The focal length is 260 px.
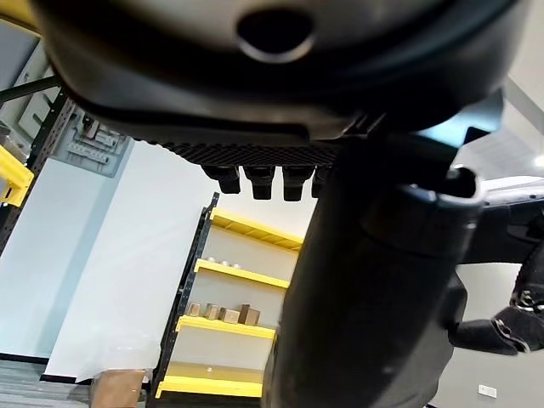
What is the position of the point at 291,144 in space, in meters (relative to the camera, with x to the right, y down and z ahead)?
(0.002, -0.018, 0.063)

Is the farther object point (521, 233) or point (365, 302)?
point (521, 233)

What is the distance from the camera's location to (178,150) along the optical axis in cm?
7.7

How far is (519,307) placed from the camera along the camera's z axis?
16.0 centimetres

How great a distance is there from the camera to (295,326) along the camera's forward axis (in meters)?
0.075

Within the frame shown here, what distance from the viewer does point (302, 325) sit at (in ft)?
0.237

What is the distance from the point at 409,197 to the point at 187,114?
5.0cm

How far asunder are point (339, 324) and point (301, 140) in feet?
0.156

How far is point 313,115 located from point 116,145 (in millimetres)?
2133

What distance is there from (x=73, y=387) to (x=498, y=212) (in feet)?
5.933

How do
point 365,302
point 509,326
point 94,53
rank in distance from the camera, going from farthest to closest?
point 509,326
point 365,302
point 94,53

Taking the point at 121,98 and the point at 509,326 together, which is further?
the point at 509,326

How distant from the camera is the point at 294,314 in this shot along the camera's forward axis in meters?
0.075

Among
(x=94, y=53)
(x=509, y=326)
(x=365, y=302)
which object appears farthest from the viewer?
(x=509, y=326)

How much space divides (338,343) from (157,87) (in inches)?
2.87

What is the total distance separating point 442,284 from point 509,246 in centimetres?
15.8

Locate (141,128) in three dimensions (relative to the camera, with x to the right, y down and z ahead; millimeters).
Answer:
(-32, -20, 57)

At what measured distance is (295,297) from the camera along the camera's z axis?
7.5 cm

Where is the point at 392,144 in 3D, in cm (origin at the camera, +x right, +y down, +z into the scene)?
(2.4, -1.6, 5.6)

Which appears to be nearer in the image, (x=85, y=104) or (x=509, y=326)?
(x=85, y=104)

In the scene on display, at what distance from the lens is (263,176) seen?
0.422ft

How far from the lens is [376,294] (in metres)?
0.063

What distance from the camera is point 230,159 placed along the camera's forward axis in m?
0.084
